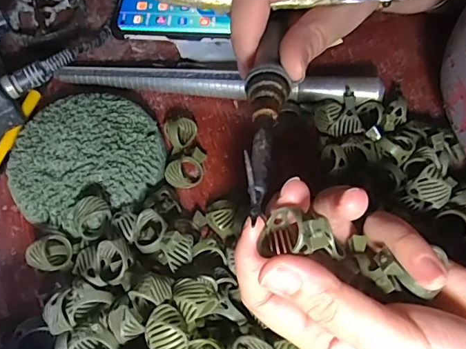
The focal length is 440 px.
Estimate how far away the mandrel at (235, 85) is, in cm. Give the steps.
Opposite edges: (55, 77), (385, 92)
Physical size ≈ 24.9 cm
Size in pixels = √((385 - 55)² + (92 - 77)²) = 330 px
Depth = focal length × physical size / size in pixels = 440 × 24.9 / 330 = 33.2 cm
